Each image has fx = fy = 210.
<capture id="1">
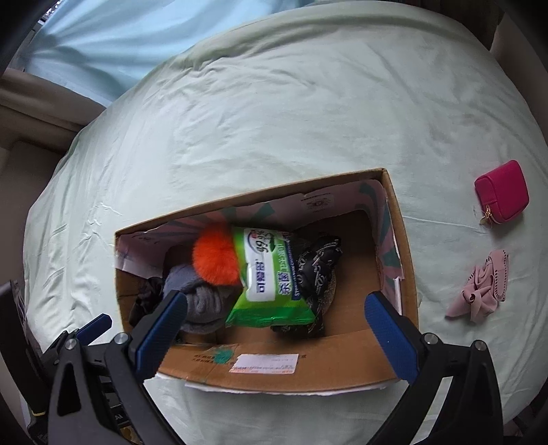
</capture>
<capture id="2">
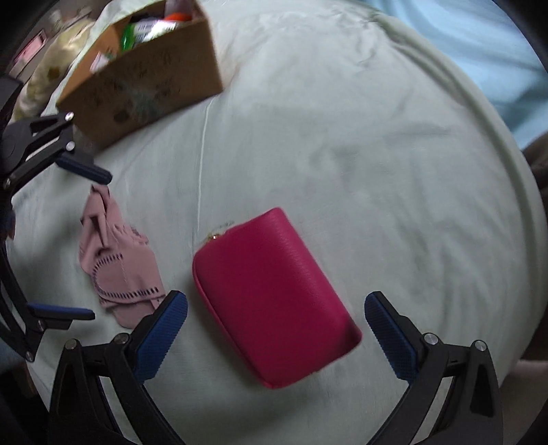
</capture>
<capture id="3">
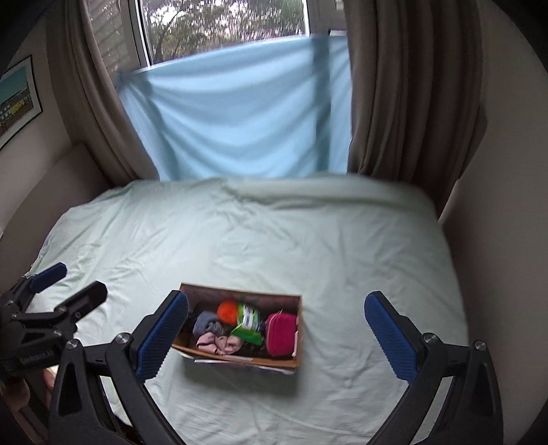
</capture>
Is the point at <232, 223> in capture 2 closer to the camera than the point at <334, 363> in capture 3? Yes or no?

yes

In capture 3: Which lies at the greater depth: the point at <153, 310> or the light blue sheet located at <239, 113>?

light blue sheet located at <239, 113>

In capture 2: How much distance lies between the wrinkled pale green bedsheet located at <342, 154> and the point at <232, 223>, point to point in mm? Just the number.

109

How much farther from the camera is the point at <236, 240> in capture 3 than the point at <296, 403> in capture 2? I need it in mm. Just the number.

584

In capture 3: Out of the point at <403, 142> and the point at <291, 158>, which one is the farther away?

point at <291, 158>

